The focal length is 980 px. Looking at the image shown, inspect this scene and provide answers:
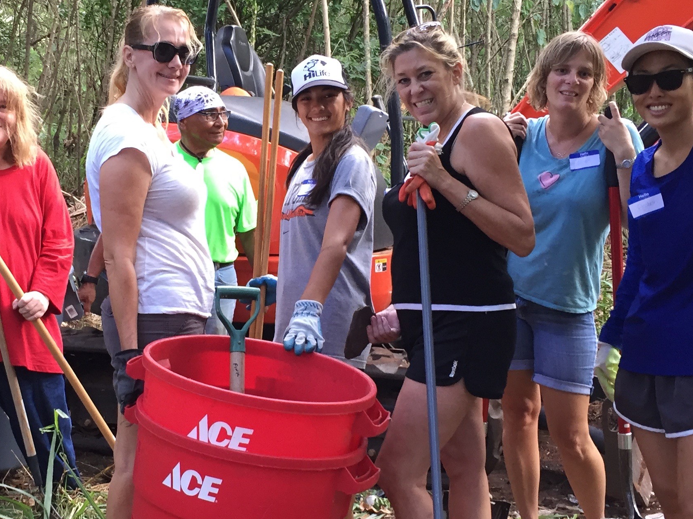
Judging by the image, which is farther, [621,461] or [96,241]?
[96,241]

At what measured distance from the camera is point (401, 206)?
2779mm

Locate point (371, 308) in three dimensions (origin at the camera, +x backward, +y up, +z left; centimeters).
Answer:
(-323, -16, -8)

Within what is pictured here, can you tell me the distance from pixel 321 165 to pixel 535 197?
860mm

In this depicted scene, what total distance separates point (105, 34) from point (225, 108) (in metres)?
7.14

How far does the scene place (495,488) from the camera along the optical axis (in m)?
4.61

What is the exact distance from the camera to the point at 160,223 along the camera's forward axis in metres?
2.78

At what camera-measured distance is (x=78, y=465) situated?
14.8ft

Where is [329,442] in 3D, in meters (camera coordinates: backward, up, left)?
(-2.28, -0.43, 0.04)

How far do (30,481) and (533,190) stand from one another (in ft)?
7.74

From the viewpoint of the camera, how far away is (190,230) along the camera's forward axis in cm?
286

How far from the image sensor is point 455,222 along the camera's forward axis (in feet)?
8.77

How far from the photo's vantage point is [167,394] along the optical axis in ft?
7.52

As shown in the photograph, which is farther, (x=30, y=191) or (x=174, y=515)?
(x=30, y=191)

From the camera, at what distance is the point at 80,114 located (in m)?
10.0

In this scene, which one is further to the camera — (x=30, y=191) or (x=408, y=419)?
(x=30, y=191)

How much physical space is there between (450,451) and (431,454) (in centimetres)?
32

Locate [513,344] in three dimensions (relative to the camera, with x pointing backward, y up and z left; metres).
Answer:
(-2.72, -0.23, -0.45)

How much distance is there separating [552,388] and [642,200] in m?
0.94

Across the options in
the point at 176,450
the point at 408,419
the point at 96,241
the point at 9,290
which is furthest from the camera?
the point at 96,241

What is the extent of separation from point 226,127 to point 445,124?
1502 mm

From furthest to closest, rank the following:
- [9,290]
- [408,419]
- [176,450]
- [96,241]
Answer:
[96,241] → [9,290] → [408,419] → [176,450]

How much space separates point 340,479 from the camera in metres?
2.35
